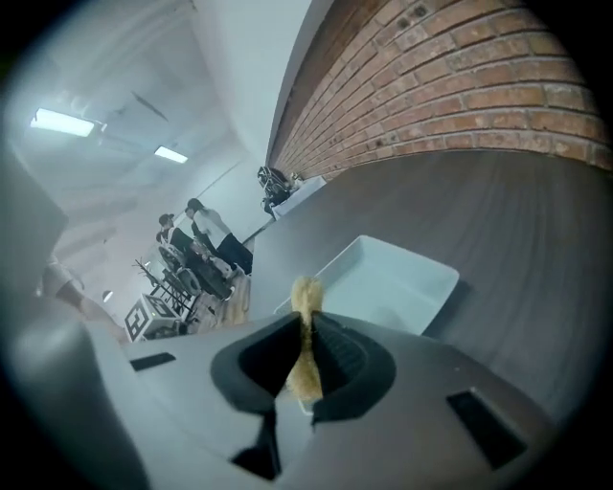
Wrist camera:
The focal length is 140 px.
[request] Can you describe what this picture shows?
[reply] A gripper holds a small yellowish-tan item over a dark tabletop, with people standing in the background of a bright room.
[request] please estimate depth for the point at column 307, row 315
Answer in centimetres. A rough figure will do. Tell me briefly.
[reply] 10 cm, roughly.
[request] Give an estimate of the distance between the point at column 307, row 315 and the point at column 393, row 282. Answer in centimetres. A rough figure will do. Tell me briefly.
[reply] The distance is about 14 cm.
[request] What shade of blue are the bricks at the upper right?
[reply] They aren't blue; they're reddish-orange.
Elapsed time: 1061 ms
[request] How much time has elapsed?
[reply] The elapsed time is 1061 ms.
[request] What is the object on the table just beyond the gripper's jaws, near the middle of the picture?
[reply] It is a shallow, white rectangular dish.
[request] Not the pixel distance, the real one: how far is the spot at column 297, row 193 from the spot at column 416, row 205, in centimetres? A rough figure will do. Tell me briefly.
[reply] Around 119 cm.
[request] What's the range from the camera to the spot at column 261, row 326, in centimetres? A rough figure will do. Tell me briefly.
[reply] Roughly 8 cm from the viewpoint.
